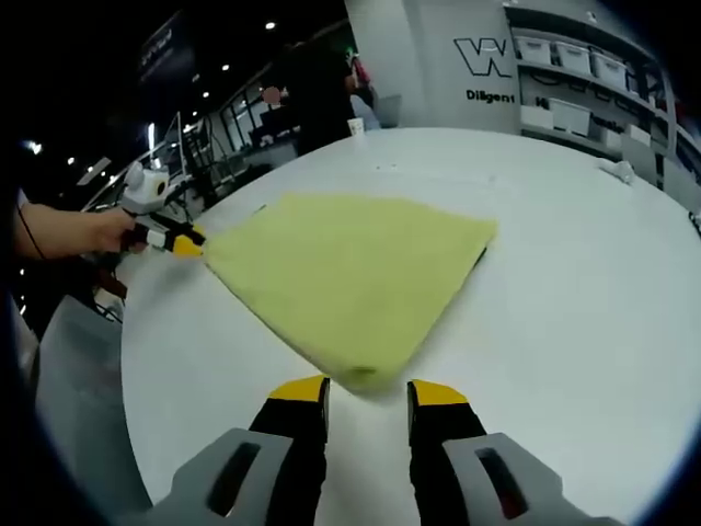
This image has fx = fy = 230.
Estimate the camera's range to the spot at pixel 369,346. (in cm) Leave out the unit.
14.8

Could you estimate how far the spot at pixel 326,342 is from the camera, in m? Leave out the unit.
0.160

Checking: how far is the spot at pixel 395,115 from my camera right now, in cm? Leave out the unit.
184.5

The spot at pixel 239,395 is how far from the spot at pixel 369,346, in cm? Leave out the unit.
10.6

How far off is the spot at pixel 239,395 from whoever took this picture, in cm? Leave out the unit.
13.8

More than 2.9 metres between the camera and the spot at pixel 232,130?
yes

